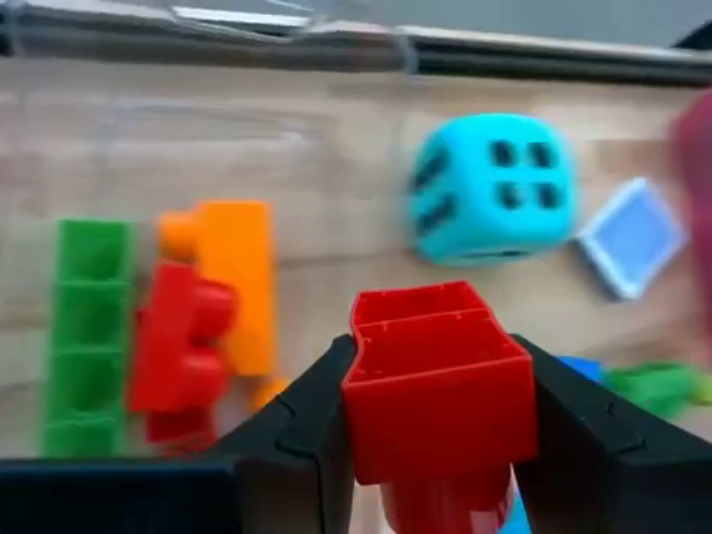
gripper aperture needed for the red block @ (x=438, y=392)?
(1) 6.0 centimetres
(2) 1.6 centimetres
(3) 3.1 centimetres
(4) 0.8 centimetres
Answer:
3
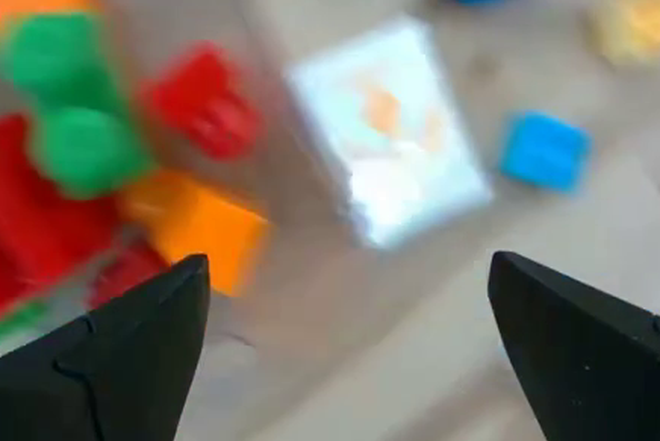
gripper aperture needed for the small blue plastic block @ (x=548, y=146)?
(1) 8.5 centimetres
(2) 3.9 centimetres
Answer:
2
